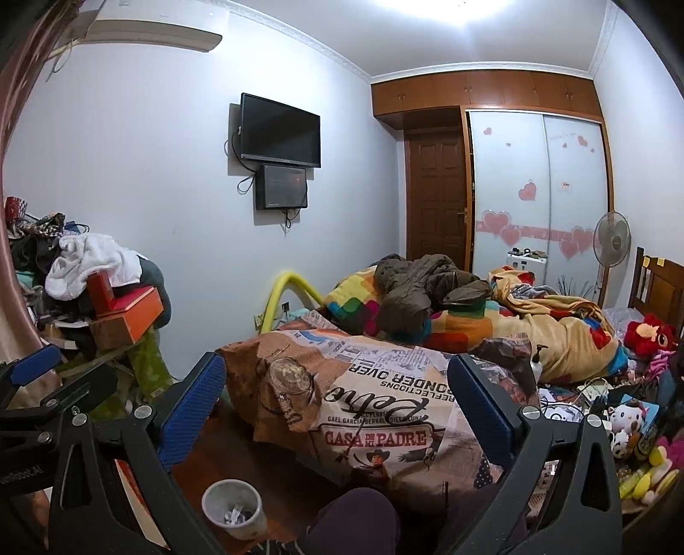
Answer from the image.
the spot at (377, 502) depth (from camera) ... 0.344 meters.
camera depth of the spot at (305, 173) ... 1.739 meters.
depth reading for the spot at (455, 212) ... 2.852 meters.
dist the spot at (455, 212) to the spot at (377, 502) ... 3.117 meters.
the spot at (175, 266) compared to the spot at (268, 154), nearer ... The spot at (175, 266).
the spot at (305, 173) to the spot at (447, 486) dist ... 1.854 meters.
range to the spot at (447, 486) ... 0.404 meters.
